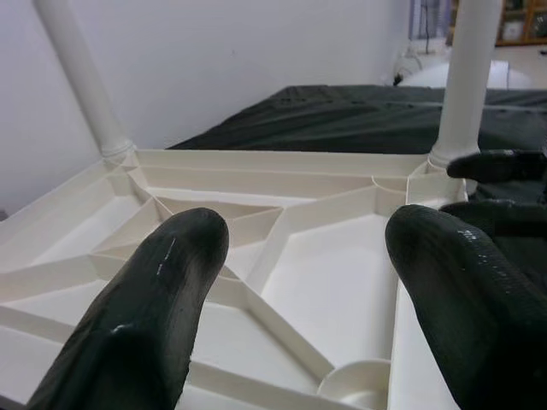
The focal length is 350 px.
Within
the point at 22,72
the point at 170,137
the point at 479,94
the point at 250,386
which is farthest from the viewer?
the point at 170,137

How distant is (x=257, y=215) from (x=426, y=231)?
0.759 ft

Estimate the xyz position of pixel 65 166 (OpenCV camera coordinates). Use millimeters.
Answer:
(-274, -48, 447)

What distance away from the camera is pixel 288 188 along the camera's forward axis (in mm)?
377

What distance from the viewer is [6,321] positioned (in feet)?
0.877

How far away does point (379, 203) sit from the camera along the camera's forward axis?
1.047 feet

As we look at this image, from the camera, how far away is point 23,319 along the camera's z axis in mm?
261

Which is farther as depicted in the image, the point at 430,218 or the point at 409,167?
the point at 409,167

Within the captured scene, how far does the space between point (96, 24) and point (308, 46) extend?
54.8 cm

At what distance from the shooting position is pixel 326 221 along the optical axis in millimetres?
320

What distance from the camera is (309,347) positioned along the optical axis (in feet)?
0.660

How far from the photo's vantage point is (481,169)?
28.8cm

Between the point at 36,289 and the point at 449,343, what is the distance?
33.5 cm

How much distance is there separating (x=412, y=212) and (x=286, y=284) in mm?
183

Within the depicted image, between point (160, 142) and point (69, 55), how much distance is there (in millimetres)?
185

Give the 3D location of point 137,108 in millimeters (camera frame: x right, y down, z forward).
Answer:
(-209, -143, 519)

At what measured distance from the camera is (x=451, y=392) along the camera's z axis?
0.072 meters

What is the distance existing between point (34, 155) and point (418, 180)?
0.436 metres

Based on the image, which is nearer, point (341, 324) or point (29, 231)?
point (341, 324)

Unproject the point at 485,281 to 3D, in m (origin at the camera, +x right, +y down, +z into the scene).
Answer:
(0.038, 0.014, 0.063)

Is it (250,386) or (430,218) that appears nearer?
(430,218)

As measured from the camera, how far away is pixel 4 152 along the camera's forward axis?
39.5 centimetres

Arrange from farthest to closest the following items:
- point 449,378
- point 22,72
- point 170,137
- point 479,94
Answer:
1. point 170,137
2. point 22,72
3. point 479,94
4. point 449,378
